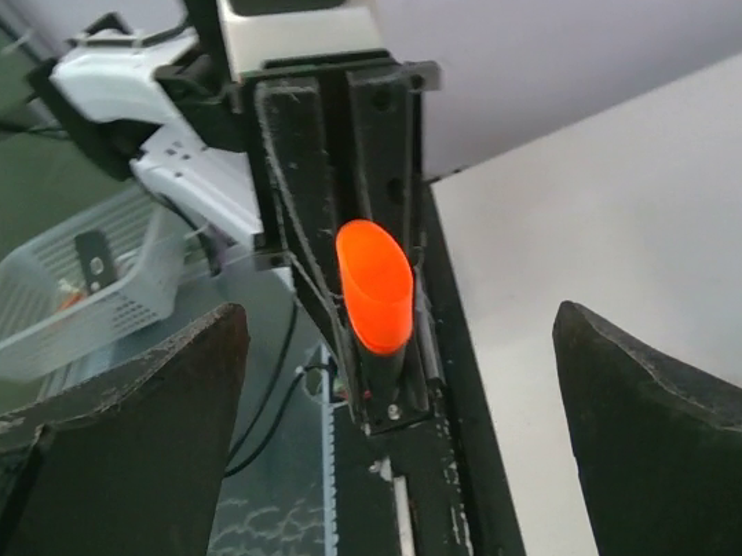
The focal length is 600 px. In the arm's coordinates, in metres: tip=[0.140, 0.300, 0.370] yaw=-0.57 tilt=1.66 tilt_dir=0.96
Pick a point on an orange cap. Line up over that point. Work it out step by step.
Orange cap: pixel (372, 259)
Spot straight below the gripper: (401, 314)
Gap right in the image: about -0.004 m
Gap up in the image: about 0.013 m
Image right, in the arm's axes = (cos(yaw), sin(yaw)) = (cos(-0.57), sin(-0.57)) = (0.842, -0.540)
Image up, in the arm's axes = (-sin(yaw), cos(yaw)) = (0.540, 0.842)
Move = gap right * image right + gap up * image up = -0.004 * (0.842, -0.540) + 0.013 * (0.540, 0.842) = (0.004, 0.013) m
Target = tip + move = (0.140, 0.300) + (0.004, 0.013) = (0.144, 0.313) m
Length of the move = sqrt(0.004^2 + 0.013^2) = 0.014 m
Already lined up (within 0.02 m)? 0.014 < 0.02, so yes
